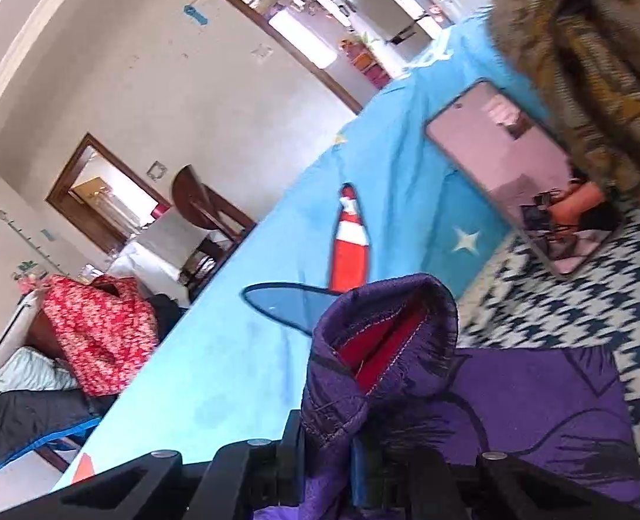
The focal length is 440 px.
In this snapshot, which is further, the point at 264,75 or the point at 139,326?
the point at 264,75

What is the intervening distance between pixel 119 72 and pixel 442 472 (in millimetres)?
4199

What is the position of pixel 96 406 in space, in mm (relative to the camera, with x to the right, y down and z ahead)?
(-800, 496, 1341)

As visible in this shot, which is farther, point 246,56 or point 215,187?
point 215,187

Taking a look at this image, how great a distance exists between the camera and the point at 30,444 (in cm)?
124.2

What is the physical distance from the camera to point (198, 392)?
1.131 feet

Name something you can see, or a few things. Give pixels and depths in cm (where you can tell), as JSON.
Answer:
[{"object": "turquoise sheet", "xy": [215, 371], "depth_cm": 34.4}, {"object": "phone", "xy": [526, 177], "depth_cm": 28.9}, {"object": "purple sleeve", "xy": [382, 347]}]

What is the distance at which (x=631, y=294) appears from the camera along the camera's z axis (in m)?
0.20

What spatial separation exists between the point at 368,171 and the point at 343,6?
7.123 ft

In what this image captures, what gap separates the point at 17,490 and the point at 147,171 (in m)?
3.08

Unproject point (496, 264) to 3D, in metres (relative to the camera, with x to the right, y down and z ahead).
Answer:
(0.139, 0.000, 0.325)

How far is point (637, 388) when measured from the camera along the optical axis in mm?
159

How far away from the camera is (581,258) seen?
26.0cm

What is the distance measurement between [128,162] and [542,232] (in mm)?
4102

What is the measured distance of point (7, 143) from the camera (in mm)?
3026

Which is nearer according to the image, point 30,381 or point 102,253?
point 30,381

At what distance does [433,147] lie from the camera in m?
0.33

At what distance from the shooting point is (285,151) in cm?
372.3
